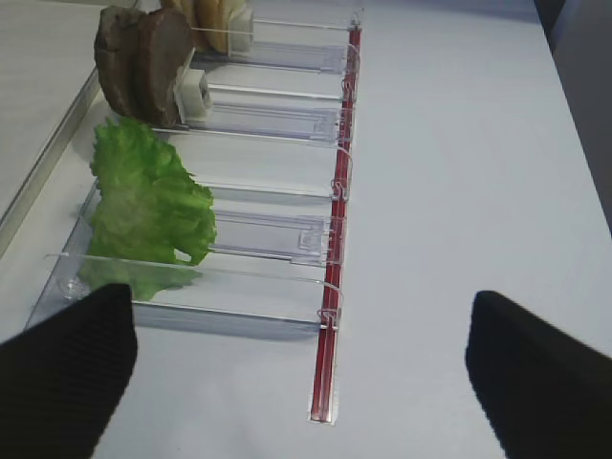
If the lettuce at column 148, row 205 tows the red strip at column 330, row 316 behind it, which way is the pair heading in the image, left or right? Format: JSON
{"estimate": "left"}

Would nudging the camera leftward bring the lettuce at column 148, row 205 closer to the middle of the view? Format: JSON
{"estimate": "yes"}

